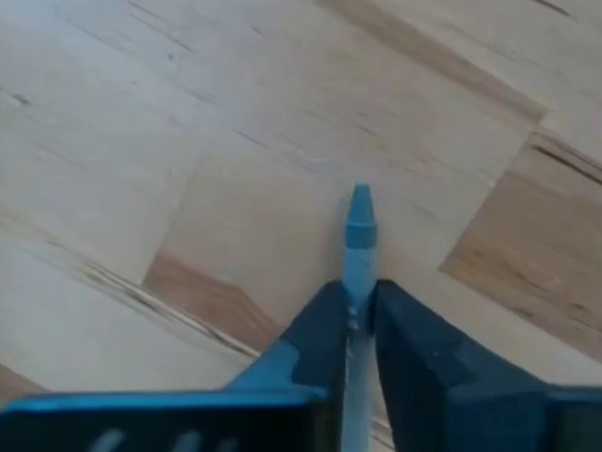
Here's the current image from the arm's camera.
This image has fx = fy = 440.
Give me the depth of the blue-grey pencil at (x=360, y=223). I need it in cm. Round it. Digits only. 10
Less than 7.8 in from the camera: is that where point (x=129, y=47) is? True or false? true
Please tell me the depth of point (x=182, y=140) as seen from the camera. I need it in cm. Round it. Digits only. 10
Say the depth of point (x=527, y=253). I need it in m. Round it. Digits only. 0.10
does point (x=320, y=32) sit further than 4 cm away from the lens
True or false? true
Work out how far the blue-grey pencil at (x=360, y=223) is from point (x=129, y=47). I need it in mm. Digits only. 63
